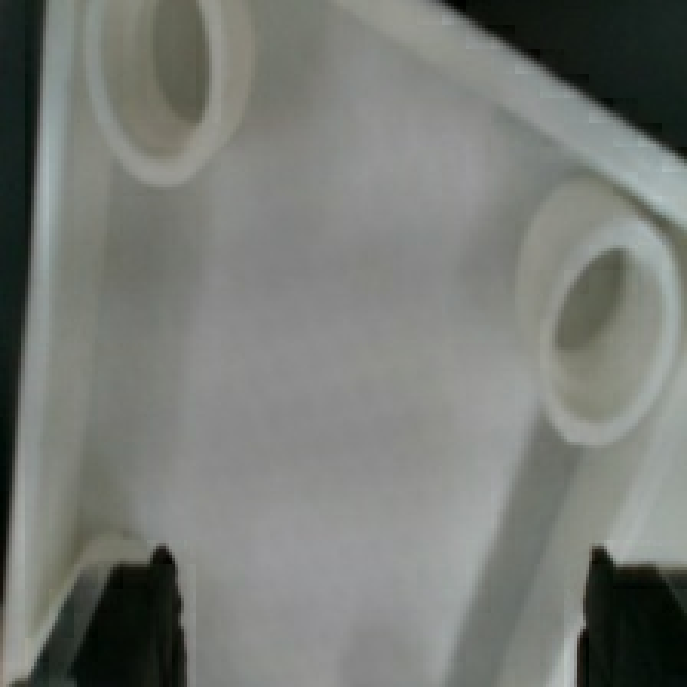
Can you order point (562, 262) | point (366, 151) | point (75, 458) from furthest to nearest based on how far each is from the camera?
point (75, 458), point (366, 151), point (562, 262)

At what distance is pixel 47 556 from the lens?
16.0 cm

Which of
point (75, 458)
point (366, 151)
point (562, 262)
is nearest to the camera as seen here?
point (562, 262)

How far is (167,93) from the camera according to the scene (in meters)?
0.14

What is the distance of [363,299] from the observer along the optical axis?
5.77 inches

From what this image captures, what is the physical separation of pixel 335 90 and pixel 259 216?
31mm

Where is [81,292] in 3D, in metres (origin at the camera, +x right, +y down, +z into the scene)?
(-0.080, -0.008, 0.146)

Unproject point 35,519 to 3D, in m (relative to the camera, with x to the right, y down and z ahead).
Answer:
(-0.098, 0.032, 0.151)

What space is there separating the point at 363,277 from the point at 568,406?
0.06m

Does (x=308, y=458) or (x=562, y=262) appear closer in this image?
(x=562, y=262)

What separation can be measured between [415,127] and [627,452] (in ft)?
0.25

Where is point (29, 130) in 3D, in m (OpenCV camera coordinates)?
(-0.094, -0.034, 0.142)

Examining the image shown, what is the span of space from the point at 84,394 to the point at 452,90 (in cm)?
12.6

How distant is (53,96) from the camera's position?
12.9cm

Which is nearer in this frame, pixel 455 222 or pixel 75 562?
pixel 455 222

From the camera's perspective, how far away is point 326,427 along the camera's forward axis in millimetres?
157

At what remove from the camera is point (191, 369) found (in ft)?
0.51

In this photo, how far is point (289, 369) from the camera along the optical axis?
0.15m

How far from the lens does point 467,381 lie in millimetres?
150

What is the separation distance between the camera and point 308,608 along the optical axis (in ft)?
0.57
